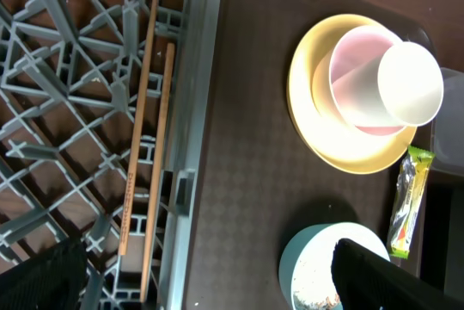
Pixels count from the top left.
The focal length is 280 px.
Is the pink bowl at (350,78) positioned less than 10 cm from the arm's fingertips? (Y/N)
N
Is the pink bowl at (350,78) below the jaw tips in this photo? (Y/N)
N
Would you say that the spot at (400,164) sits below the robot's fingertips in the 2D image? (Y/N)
N
